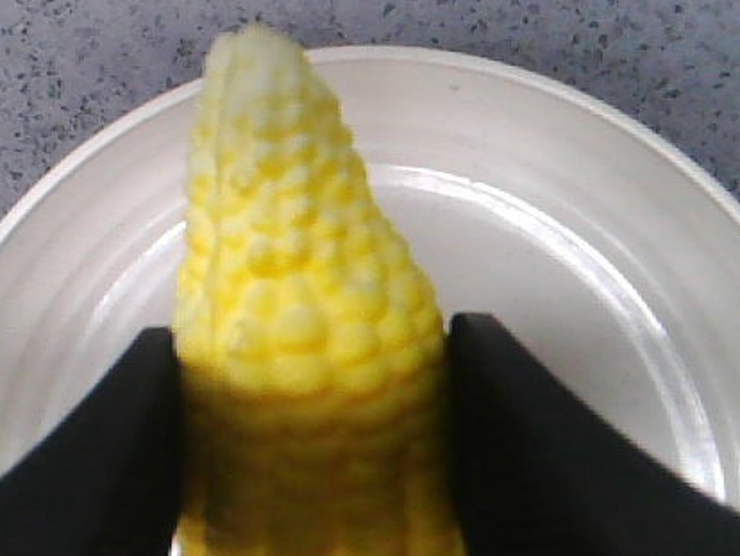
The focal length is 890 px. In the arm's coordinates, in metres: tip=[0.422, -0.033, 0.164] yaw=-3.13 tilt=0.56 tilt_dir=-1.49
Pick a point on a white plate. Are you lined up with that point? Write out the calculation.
White plate: at (549, 213)
Going straight down, the gripper lands at: (315, 381)
Offset right in the image ≈ 0.051 m
Offset up in the image ≈ 0.032 m
Image right, in the arm's axes = (cos(yaw), sin(yaw)) = (cos(-3.13), sin(-3.13)) = (-1.000, -0.012)
Image up, in the arm's axes = (-sin(yaw), cos(yaw)) = (0.012, -1.000)
Move = offset right × image right + offset up × image up = 0.051 × (-1.000, -0.012) + 0.032 × (0.012, -1.000) = (-0.051, -0.033) m
New position = tip + move = (0.422, -0.033) + (-0.051, -0.033) = (0.371, -0.066) m
Distance to move = √((-0.051)² + (-0.033)²) = 0.061 m
Lined up (within 0.02 m)? 0.061 ≥ 0.02, so no
